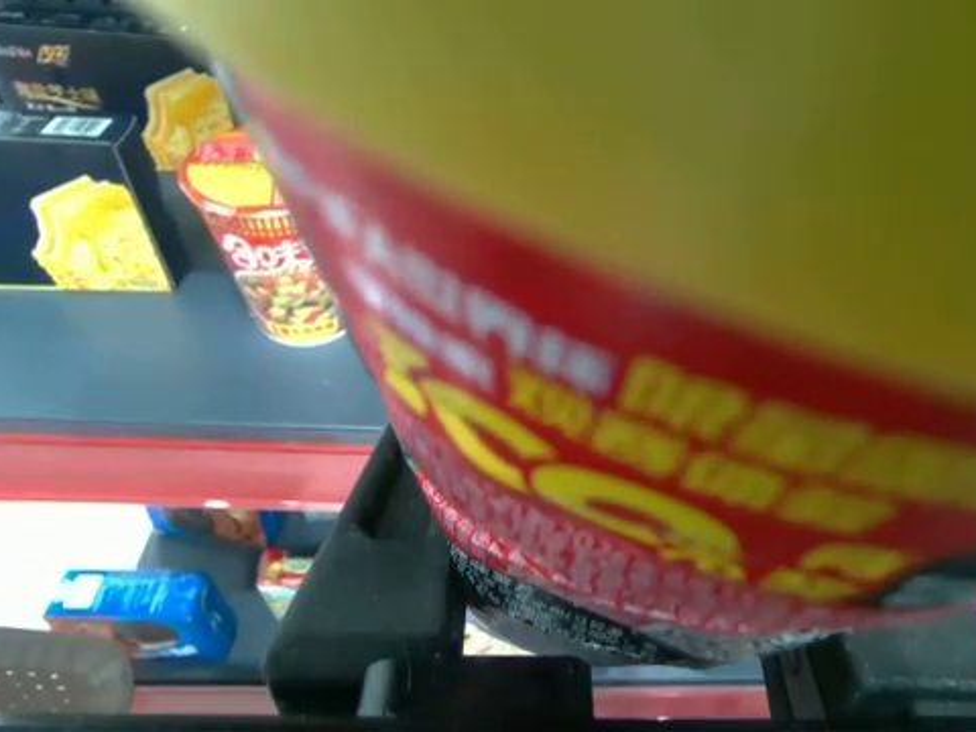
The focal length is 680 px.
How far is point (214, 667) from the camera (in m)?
0.621
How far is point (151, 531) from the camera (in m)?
0.683
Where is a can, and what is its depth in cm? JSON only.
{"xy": [224, 179], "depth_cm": 32.6}
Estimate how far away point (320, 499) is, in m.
0.375
